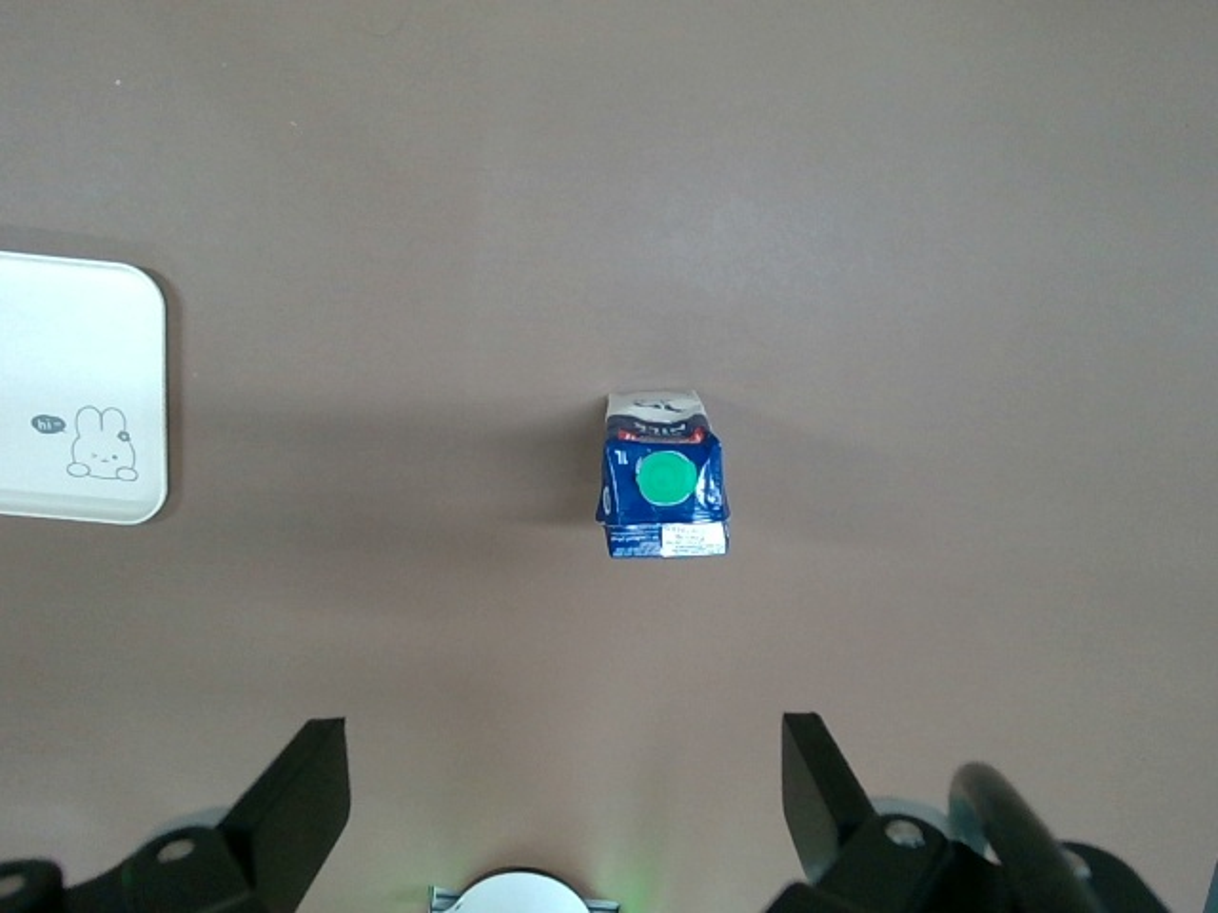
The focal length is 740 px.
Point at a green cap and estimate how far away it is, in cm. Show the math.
Location: (667, 474)
Opposite edges: (636, 478), (697, 478)
Apparent size = 697 - 636 = 61 px
Real size ≈ 3.8 cm
Depth = focal length · real size / apparent size = 740 · 3.8 / 61 = 46.1 cm
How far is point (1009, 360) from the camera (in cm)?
62.0
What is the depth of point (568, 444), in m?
0.631
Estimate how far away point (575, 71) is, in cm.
57.6
